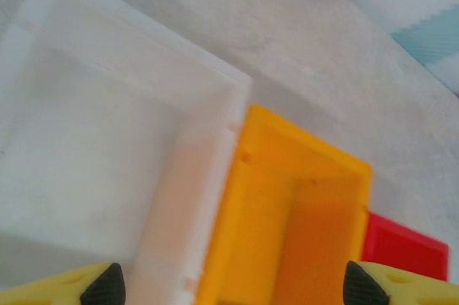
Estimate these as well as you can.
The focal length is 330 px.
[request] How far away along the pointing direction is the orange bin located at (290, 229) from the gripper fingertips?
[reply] 16.9 centimetres
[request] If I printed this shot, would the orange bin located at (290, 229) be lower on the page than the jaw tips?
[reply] no
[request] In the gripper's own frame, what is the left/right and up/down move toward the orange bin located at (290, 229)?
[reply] right 5.2 centimetres, down 11.7 centimetres
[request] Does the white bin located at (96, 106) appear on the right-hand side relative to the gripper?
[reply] no
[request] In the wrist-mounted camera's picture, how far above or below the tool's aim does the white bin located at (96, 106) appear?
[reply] up 0.3 centimetres
